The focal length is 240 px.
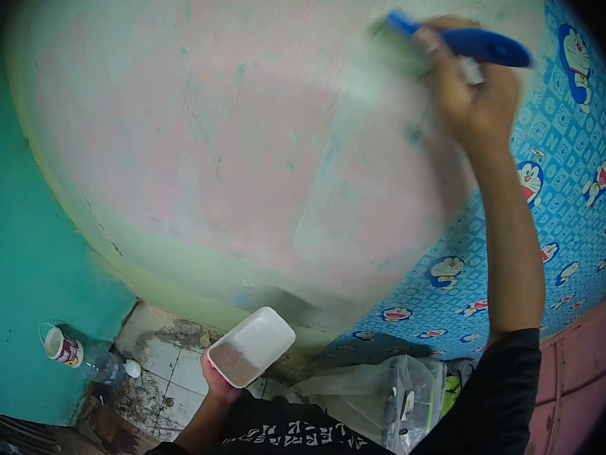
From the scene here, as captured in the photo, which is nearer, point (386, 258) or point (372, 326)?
point (386, 258)

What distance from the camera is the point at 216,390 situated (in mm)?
386

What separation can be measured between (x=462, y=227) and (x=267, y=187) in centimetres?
35.0

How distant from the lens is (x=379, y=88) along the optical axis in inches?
9.09

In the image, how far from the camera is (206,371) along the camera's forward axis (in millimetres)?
398

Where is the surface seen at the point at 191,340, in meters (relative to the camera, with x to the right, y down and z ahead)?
(-0.736, 0.754, 1.320)

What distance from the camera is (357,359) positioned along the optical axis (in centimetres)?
119.6

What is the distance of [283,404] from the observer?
3.926 ft

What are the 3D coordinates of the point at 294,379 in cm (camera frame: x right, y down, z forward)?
(-3.8, 94.7, 125.1)

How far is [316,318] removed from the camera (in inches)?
31.16

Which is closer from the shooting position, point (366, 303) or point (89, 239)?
point (366, 303)

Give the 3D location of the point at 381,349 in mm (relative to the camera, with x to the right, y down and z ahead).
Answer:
(369, 553, 939)

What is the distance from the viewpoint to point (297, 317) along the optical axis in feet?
2.648

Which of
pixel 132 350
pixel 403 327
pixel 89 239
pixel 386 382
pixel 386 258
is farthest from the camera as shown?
pixel 132 350

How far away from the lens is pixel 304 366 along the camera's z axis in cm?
129.0

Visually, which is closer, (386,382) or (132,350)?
(386,382)

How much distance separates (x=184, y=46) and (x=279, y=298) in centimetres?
68.8

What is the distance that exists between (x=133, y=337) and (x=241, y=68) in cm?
175.6

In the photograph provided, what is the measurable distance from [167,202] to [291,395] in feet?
4.355

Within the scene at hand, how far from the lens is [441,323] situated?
0.633m

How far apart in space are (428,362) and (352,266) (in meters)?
0.514

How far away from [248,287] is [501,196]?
683 mm

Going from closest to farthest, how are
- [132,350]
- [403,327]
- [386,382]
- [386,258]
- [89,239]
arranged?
[386,258], [386,382], [403,327], [89,239], [132,350]
